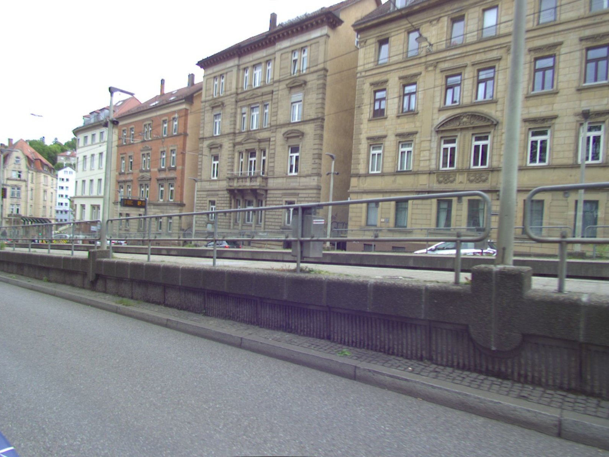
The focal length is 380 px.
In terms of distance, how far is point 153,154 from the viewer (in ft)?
136

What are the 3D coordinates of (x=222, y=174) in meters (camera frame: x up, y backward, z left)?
(4.77, -34.26, 7.52)

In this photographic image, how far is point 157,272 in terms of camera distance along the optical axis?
676 cm

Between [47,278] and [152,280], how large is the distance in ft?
18.7

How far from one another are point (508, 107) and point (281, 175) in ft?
87.5

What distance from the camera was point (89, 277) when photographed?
8498 millimetres

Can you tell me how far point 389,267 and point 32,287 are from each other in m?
9.36

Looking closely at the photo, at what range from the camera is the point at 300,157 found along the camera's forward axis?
94.2ft

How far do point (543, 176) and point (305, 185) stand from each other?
47.9 feet

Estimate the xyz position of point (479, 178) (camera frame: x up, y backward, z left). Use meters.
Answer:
(2.62, -21.23, -9.36)

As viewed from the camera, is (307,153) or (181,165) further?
(181,165)

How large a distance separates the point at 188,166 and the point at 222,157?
6.42 meters

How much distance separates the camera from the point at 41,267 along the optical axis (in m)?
10.7

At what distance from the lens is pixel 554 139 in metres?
19.4

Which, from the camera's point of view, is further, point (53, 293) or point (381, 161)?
point (381, 161)

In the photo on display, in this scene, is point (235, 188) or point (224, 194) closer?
point (235, 188)

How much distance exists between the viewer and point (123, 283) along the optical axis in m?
7.68

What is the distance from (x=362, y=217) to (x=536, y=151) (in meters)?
10.0

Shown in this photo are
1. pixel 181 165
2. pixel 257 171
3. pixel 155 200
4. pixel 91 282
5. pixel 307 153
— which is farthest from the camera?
pixel 155 200

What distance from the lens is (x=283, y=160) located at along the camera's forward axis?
2981cm

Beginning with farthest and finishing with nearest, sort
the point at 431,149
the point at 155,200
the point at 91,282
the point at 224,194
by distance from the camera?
the point at 155,200
the point at 224,194
the point at 431,149
the point at 91,282

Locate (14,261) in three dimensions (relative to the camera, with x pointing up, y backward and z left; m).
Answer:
(-1.09, -12.11, 9.76)

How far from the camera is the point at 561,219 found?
1912 cm
